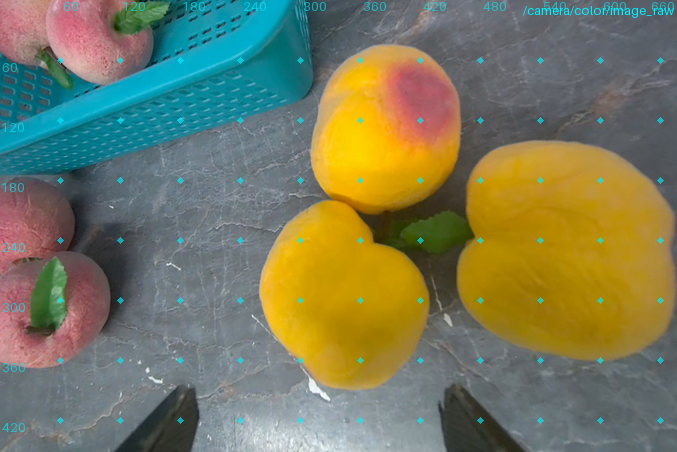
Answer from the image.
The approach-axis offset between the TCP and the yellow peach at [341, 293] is 4.0 centimetres.
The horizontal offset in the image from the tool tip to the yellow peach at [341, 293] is 0.8 centimetres to the right.
